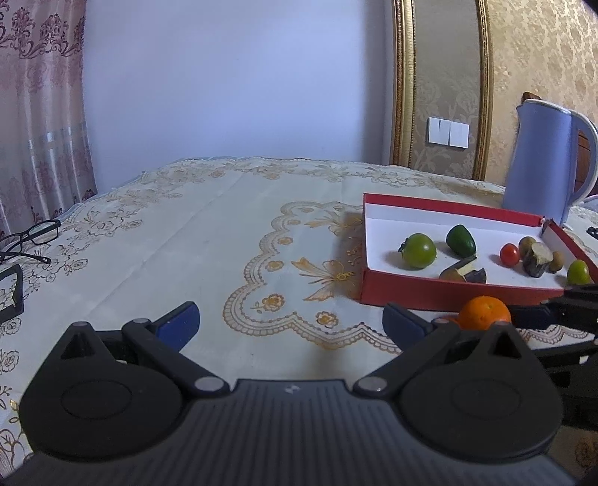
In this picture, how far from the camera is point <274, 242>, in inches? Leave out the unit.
12.4

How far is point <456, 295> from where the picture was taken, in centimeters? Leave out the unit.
19.2

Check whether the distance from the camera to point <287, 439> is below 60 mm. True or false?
true

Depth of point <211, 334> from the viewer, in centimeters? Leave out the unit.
18.8

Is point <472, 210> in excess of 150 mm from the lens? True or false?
true

